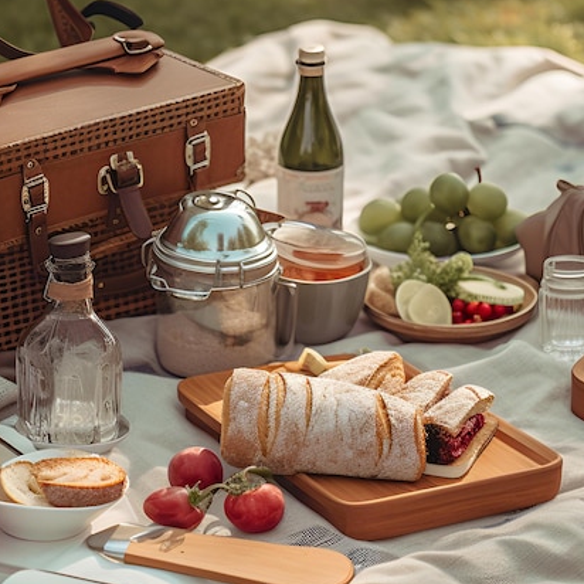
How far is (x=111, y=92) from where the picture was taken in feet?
11.6

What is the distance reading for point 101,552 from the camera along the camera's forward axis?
8.77 ft

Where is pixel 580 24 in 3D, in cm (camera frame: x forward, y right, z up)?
(677, 133, 123)

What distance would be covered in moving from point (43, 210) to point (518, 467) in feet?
3.98

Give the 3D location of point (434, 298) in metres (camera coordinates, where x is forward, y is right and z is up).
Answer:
(3.66, 0.36, -0.02)

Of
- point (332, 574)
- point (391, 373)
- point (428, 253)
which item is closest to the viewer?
point (332, 574)

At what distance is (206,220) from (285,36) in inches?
105

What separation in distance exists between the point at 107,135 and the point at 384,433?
1054mm

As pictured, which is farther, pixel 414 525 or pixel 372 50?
pixel 372 50

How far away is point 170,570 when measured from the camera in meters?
2.60

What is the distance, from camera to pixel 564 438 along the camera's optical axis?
126 inches

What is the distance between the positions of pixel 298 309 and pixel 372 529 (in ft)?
2.96

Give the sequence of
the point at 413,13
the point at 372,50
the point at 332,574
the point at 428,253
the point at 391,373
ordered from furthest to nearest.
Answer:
the point at 413,13 > the point at 372,50 > the point at 428,253 > the point at 391,373 > the point at 332,574

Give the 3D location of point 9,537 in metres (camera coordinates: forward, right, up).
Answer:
(2.74, -0.53, -0.46)

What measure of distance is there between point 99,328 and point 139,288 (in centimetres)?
65

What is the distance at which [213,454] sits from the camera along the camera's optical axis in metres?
2.92

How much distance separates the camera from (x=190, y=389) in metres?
3.26

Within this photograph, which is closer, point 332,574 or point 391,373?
point 332,574

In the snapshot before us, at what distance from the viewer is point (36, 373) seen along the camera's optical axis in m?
3.06

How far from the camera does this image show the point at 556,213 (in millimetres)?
3821

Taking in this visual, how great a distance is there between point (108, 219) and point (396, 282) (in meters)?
0.77

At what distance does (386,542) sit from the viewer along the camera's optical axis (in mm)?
2802
